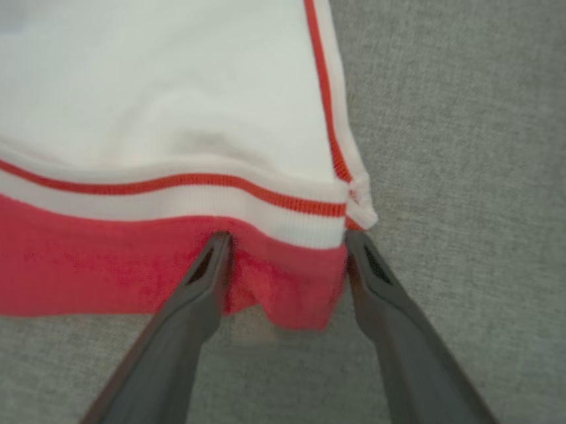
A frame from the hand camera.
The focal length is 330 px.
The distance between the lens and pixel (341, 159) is 4 inches.
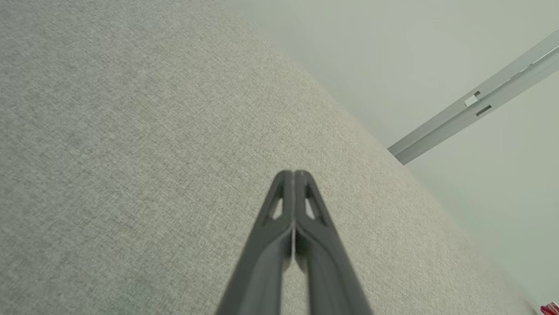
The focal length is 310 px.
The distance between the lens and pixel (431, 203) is 18 inches.
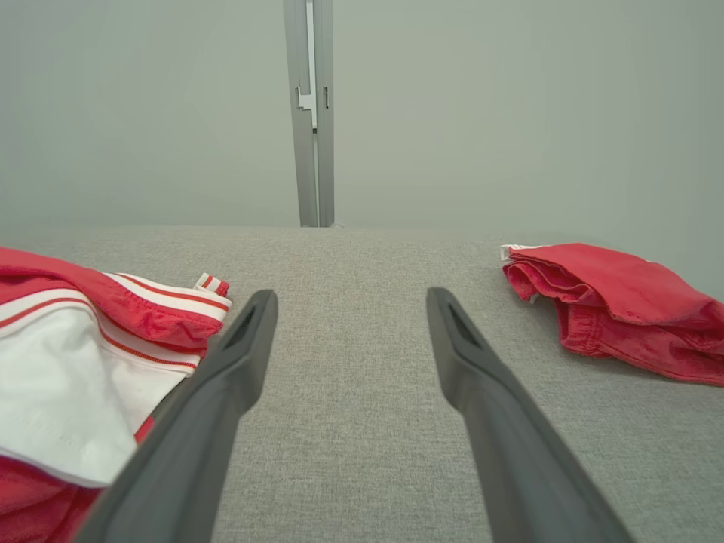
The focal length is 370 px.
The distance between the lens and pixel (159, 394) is 9 inches.
